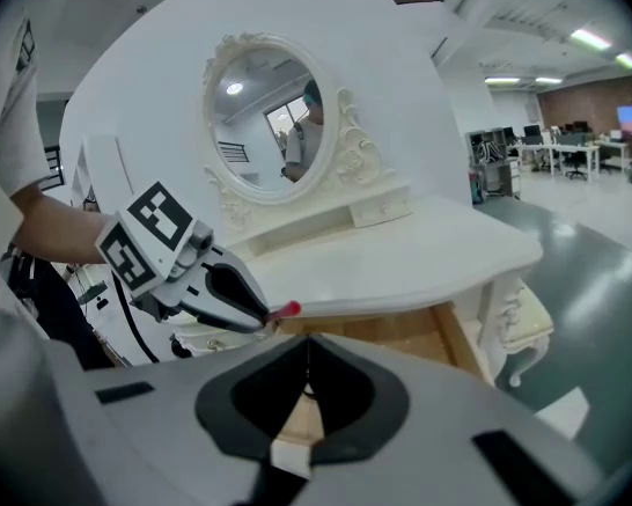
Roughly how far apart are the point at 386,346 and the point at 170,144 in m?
1.11

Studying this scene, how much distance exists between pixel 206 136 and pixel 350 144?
0.57 m

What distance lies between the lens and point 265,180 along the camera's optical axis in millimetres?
647

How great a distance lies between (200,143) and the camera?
1.835ft

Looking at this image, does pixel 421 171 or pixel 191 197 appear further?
pixel 191 197

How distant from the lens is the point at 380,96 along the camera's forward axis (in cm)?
42.8

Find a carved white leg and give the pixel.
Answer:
(498, 328)

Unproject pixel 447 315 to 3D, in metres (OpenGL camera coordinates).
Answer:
(0.211, -0.102, -0.236)

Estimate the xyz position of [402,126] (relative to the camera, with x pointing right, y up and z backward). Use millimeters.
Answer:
(287, 412, -461)

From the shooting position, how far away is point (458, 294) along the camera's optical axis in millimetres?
187

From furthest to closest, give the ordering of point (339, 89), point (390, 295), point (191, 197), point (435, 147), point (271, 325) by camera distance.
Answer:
point (191, 197) → point (435, 147) → point (339, 89) → point (271, 325) → point (390, 295)

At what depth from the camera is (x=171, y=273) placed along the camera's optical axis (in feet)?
0.42

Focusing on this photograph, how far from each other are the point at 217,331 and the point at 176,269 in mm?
331

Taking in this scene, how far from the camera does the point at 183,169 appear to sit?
639 mm

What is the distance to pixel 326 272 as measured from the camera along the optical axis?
1.113 ft

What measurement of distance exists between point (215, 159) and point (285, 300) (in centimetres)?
64.8

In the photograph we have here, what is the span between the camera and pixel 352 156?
501 mm

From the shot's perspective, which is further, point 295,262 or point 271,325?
point 295,262
